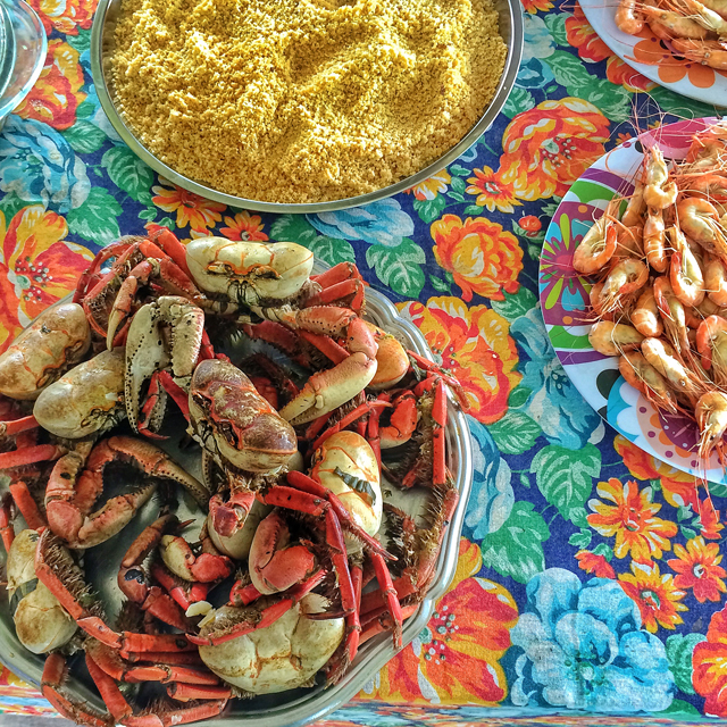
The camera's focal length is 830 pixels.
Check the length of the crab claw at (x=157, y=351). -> 7.2 centimeters
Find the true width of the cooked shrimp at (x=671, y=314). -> 1.7 centimeters
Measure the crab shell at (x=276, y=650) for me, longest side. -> 7.1 centimeters
